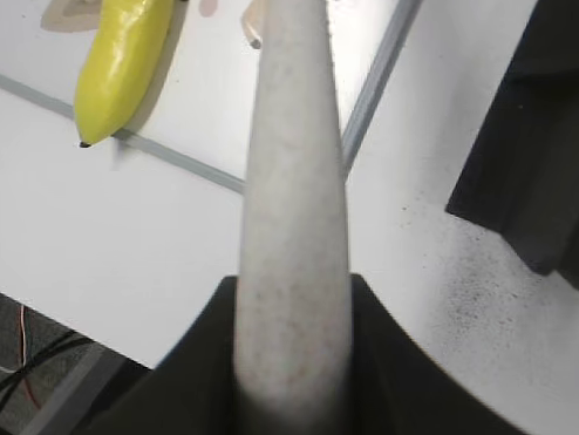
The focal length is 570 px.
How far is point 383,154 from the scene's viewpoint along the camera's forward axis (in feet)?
1.026

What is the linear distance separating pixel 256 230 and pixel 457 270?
24.0cm

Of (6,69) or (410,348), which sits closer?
(410,348)

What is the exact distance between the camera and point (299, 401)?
3.29 inches

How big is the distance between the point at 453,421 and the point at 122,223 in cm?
31.4

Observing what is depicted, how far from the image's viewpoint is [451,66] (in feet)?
0.976

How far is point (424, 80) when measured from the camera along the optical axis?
11.89 inches

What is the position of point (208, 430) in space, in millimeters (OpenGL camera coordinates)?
(-10, -25, -69)

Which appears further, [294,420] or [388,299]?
[388,299]

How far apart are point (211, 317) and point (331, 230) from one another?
26mm

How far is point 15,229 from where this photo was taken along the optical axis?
378 mm

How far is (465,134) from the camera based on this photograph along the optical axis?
0.300 metres

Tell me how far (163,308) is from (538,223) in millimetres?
225

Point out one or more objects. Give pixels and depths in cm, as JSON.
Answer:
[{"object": "handle", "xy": [292, 176], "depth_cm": 9.3}]

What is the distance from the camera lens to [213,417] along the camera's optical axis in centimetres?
7.3

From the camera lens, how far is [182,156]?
33.8cm

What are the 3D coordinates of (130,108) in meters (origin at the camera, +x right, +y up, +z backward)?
(-0.089, 0.061, -0.323)

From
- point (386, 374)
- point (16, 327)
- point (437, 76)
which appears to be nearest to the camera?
point (386, 374)
